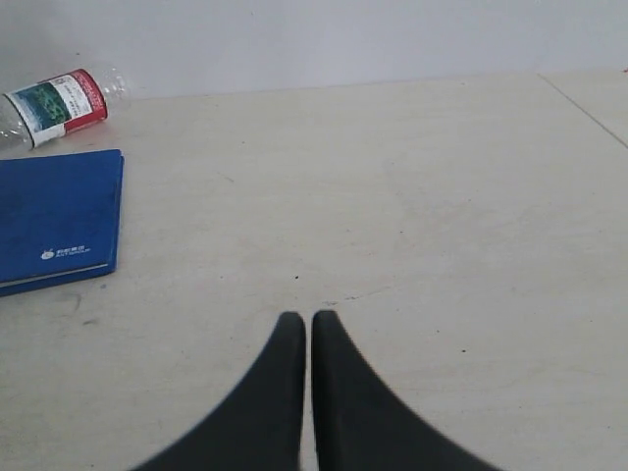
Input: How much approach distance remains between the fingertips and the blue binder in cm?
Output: 31 centimetres
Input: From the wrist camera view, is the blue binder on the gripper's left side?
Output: yes
